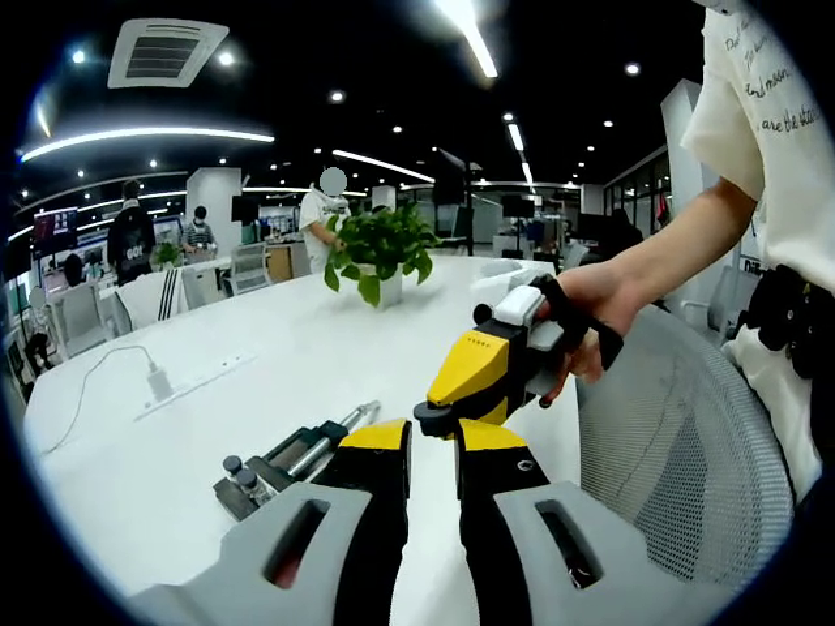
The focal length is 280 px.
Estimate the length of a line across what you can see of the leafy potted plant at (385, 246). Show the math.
Real span ≈ 28.4 cm
Edge pixels: (367, 301), (399, 207)
Apparent span = √((399 − 367)² + (301 − 207)²) = 99 px
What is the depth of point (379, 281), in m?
0.741
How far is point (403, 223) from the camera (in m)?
0.748
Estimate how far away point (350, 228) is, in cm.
74.3
